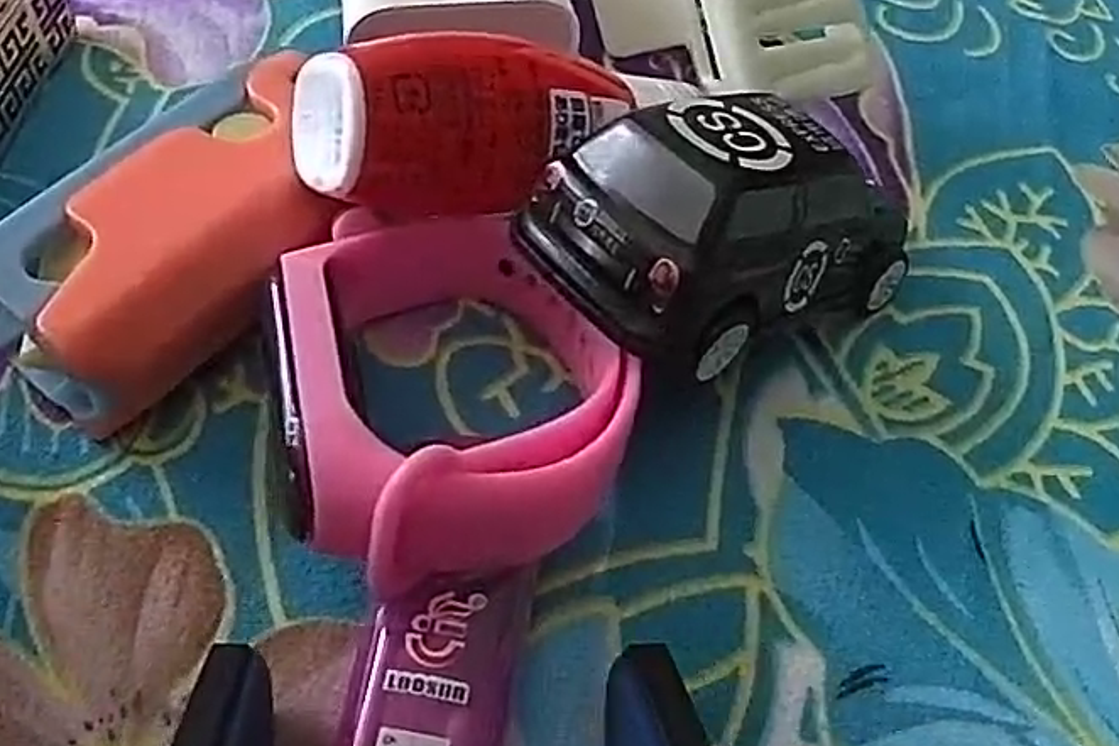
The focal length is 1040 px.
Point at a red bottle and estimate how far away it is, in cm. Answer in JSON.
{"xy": [452, 127], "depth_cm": 14.5}
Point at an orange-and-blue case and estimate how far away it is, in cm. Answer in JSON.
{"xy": [147, 246], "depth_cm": 14.3}
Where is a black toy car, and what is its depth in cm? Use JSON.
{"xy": [714, 229], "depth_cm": 12.3}
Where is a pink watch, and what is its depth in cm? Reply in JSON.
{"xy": [452, 415], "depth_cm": 15.1}
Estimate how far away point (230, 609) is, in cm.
13.3
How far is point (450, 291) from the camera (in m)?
0.160
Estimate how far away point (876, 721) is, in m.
0.121
